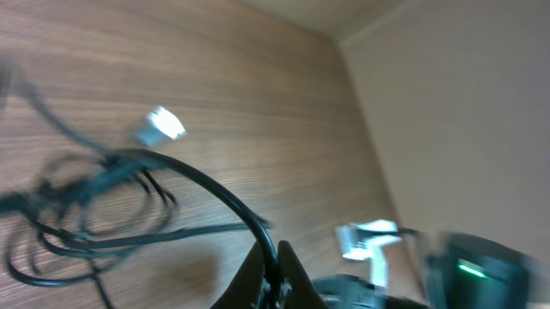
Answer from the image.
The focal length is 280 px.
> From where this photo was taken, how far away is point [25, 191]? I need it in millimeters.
Approximately 246 millimeters
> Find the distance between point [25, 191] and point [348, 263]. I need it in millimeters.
Approximately 510 millimeters
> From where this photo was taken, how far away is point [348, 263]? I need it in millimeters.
Approximately 550 millimeters
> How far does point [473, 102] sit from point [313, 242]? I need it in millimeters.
Approximately 510 millimeters
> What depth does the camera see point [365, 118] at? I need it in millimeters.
Approximately 811 millimeters
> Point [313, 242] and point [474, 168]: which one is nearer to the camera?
Point [313, 242]
